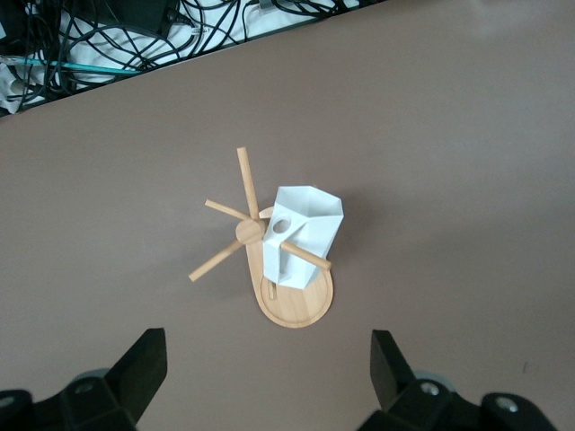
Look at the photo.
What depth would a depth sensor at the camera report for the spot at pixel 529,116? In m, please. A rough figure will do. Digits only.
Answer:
0.59
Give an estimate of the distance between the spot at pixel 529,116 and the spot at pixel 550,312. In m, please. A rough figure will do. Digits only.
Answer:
0.34
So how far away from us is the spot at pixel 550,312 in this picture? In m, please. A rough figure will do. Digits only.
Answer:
0.60
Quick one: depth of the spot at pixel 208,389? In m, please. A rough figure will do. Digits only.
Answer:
0.64
